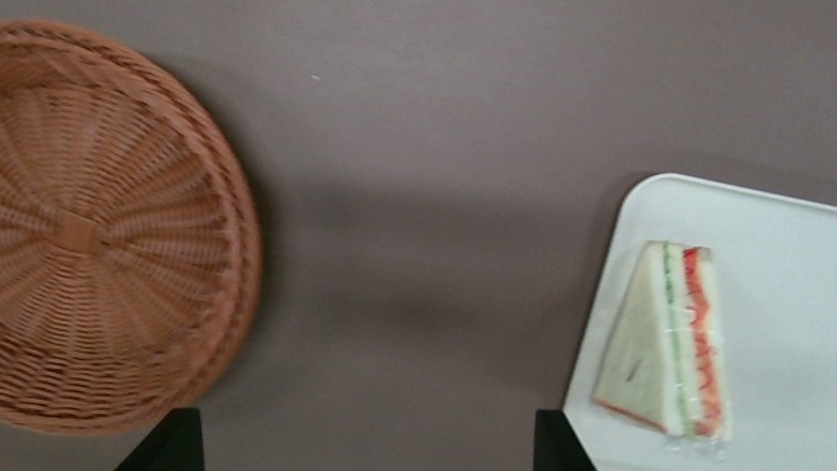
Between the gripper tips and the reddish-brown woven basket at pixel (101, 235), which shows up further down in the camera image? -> The gripper tips
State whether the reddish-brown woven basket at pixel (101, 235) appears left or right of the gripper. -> Left
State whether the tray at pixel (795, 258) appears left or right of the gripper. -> Right
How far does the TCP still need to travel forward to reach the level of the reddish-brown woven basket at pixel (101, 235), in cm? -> 26.9 cm
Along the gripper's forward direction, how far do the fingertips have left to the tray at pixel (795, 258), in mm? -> 273 mm
